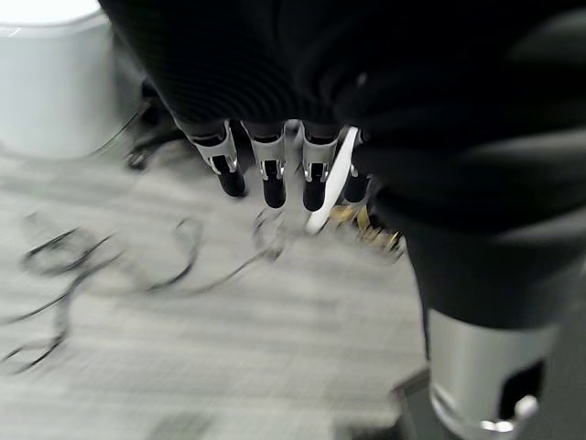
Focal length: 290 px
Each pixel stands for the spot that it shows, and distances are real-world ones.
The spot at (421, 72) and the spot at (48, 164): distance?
46.2 in
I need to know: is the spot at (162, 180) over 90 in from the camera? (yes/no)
no
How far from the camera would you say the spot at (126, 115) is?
39.9 in
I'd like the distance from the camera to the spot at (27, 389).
22.5 in
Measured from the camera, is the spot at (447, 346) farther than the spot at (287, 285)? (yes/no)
no
